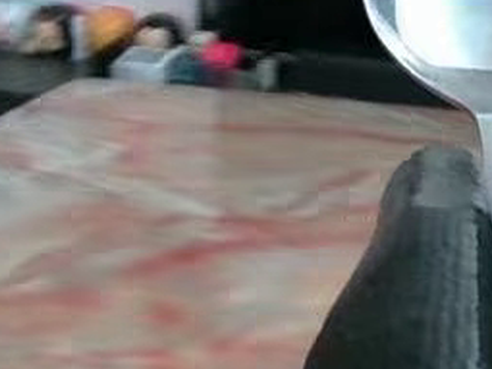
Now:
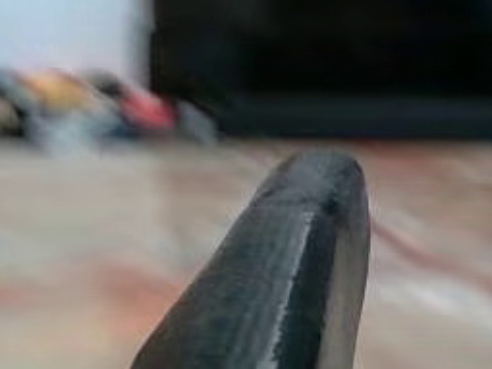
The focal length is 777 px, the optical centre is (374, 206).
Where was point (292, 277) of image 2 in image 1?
on the gripper
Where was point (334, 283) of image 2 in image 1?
on the gripper
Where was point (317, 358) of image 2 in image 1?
on the gripper
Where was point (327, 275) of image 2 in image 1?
on the gripper
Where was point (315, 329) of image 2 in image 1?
on the gripper
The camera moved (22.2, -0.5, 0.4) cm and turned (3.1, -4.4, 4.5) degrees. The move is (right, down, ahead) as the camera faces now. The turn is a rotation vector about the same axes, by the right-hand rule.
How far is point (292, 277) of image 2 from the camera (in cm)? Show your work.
Same point in image 1: it moves with the camera, so can't triangulate
Estimated depth ≈ 6.6 cm
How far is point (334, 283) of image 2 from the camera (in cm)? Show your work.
Same point in image 1: it moves with the camera, so can't triangulate
Estimated depth ≈ 7.0 cm
